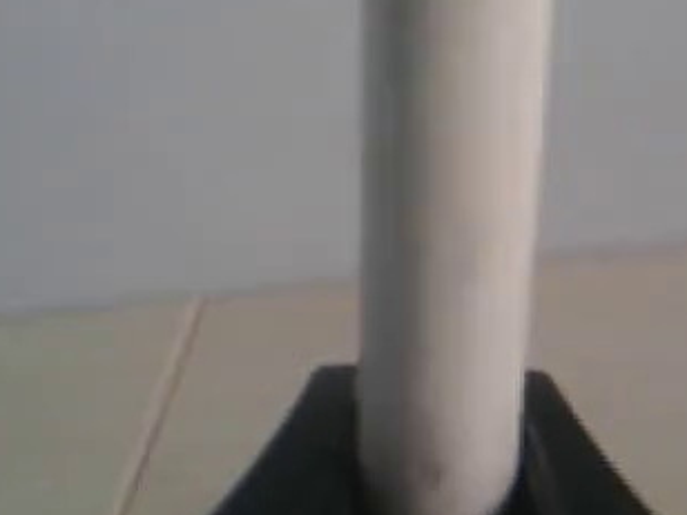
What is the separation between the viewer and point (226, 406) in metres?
0.57

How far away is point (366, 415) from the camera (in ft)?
0.28

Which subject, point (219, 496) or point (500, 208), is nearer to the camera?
point (500, 208)

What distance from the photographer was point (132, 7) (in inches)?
18.82

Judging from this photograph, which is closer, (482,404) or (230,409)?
(482,404)

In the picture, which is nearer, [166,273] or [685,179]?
[685,179]

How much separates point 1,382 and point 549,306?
302mm

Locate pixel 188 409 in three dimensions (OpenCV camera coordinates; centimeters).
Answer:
(-7.8, 7.6, 57.6)

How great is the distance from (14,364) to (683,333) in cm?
36.1

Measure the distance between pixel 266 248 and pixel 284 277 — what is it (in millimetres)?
22

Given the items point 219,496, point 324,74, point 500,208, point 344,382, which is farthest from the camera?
point 219,496

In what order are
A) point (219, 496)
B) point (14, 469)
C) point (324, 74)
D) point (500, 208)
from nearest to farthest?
point (500, 208), point (324, 74), point (219, 496), point (14, 469)

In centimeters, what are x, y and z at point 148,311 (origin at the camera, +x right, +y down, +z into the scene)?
(-10.8, 2.9, 63.1)

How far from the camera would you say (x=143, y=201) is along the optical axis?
1.890 ft

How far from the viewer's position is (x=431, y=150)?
0.226ft

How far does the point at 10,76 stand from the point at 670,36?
0.993ft

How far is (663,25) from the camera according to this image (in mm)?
432

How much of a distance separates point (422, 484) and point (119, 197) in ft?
1.68

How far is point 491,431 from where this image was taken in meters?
0.08

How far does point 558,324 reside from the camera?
0.51m

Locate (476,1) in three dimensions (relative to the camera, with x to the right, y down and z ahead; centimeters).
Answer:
(0.8, -1.5, 6.4)

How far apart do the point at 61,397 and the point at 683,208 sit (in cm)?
33.8

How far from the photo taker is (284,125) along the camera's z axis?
20.33 inches
